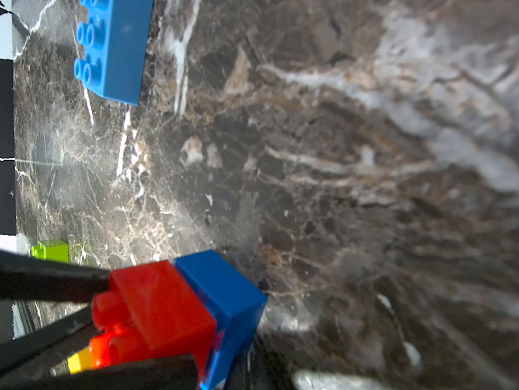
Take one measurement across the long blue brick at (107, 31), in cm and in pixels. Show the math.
Physical span ≈ 3.5 cm
Endpoints: (77, 27), (148, 37)
Span in the image = √((148 - 77)² + (37 - 27)²) = 72 px
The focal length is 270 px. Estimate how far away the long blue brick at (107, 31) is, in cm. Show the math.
Distance from the camera = focal length × physical span / span in the image = 270 × 3.5 / 72 = 13.1 cm
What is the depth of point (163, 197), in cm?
13.6
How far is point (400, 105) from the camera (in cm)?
6.2
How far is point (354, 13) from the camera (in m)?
0.068
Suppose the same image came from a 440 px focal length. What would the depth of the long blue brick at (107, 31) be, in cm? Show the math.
Distance from the camera = focal length × physical span / span in the image = 440 × 3.5 / 72 = 21.4 cm
